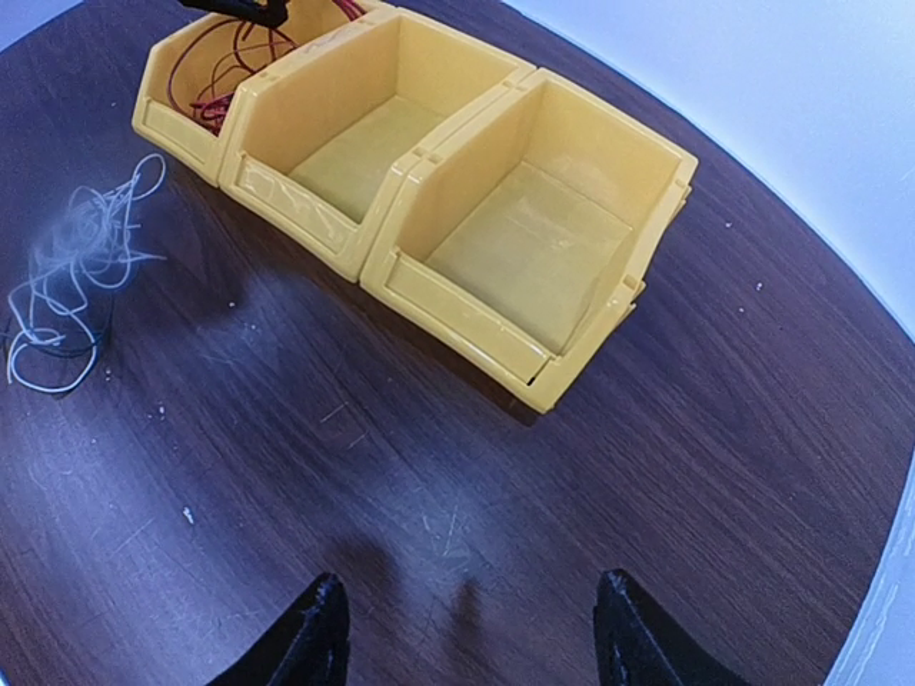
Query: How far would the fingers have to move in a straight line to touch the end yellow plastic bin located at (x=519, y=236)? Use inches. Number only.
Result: 10.0
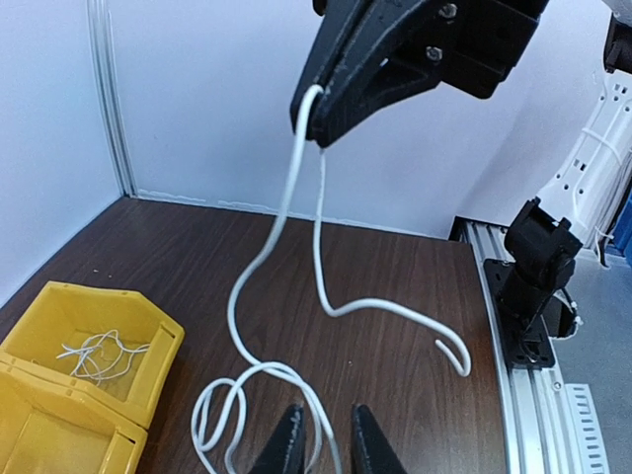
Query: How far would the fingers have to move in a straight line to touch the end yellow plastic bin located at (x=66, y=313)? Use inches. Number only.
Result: 15.3
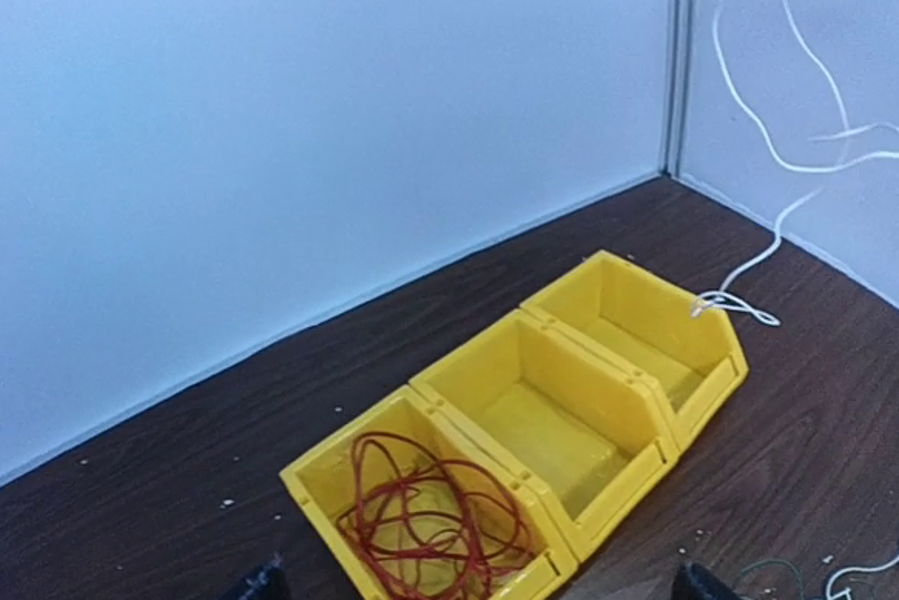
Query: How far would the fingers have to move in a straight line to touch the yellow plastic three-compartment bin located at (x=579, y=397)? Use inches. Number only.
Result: 13.6
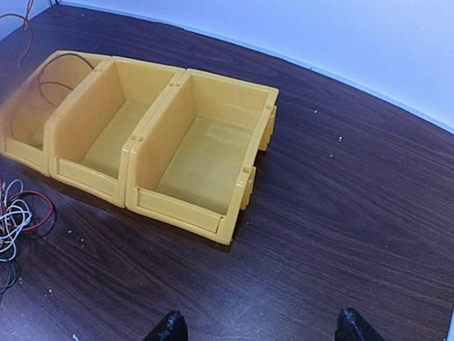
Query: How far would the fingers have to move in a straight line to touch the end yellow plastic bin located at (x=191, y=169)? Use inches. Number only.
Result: 11.2
